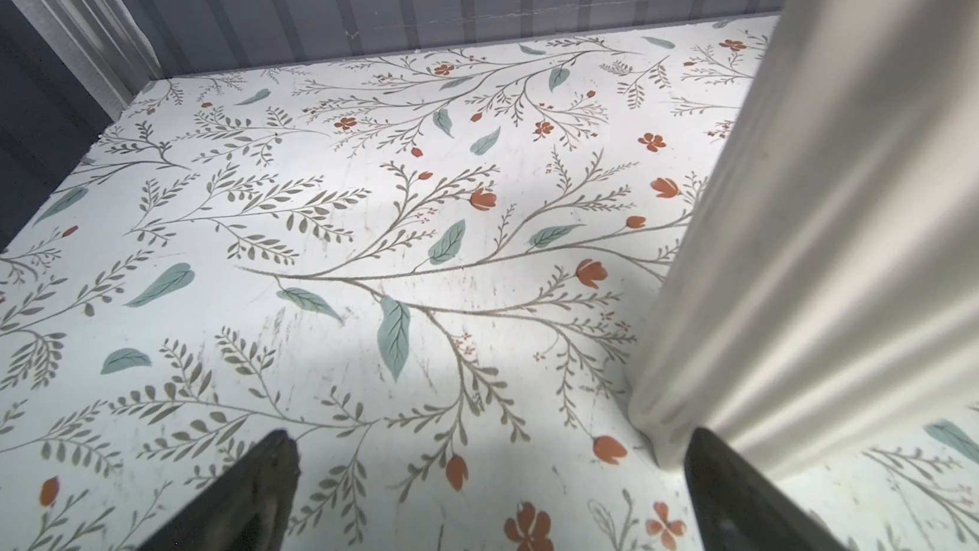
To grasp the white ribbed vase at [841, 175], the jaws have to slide right.
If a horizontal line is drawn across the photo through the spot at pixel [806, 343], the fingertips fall below it.
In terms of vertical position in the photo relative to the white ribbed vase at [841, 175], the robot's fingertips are further down.
